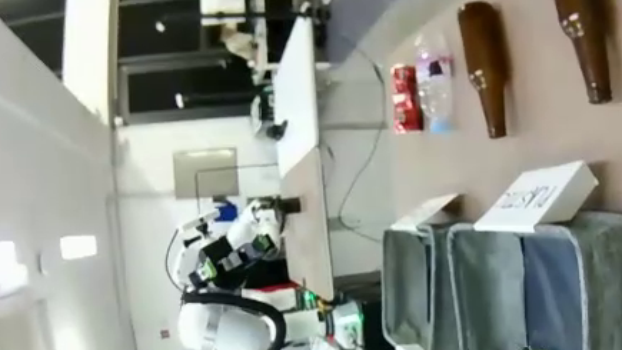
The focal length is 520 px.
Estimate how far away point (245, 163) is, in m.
5.723
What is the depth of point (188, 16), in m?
4.855
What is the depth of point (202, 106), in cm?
550.5
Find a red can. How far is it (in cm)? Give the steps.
Location: (405, 99)
Opposite edges: (405, 65), (408, 131)
Size in the image = √((408 - 405)² + (131 - 65)²) = 66 px
Physical size ≈ 12.8 cm
Depth = focal length × physical size / size in the image = 520 × 12.8 / 66 = 100.8 cm
